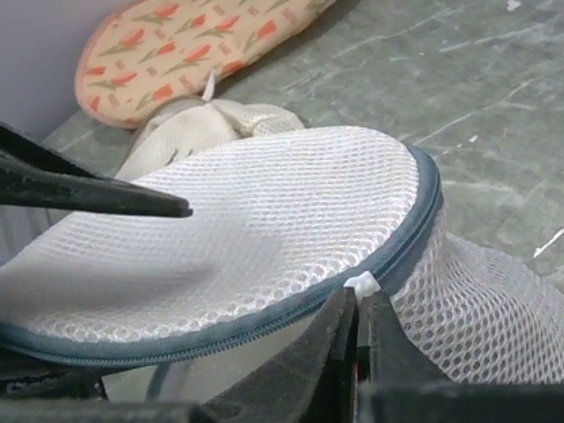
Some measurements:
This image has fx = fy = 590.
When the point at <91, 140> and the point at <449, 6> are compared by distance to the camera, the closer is the point at <449, 6>.
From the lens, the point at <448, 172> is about 40.0 cm away.
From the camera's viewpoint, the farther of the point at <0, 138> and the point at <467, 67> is the point at <467, 67>.
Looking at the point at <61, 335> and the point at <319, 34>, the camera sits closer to the point at <61, 335>.
